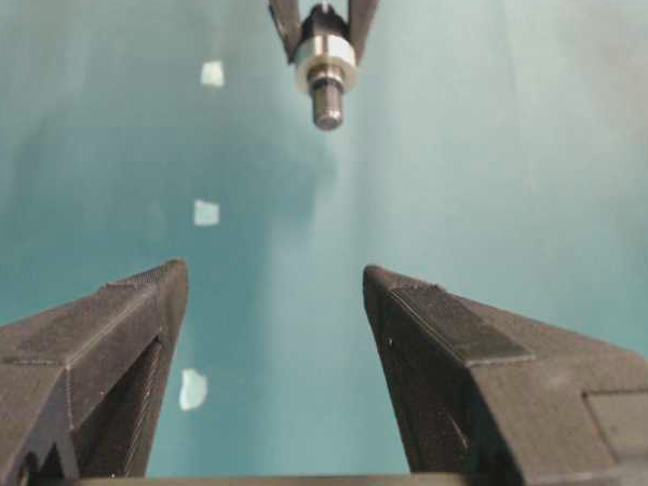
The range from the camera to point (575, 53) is 406 millimetres.
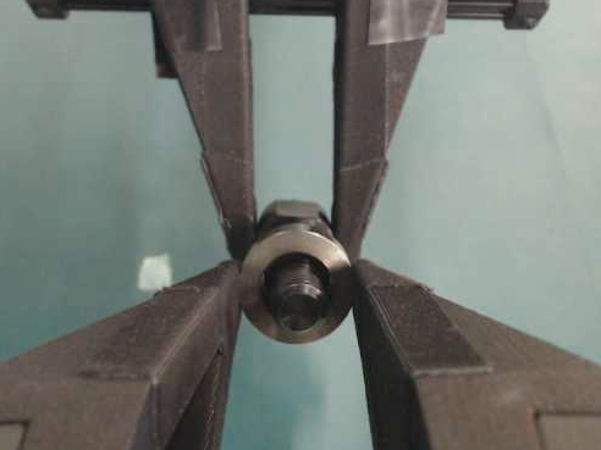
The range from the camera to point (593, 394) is 77 millimetres.
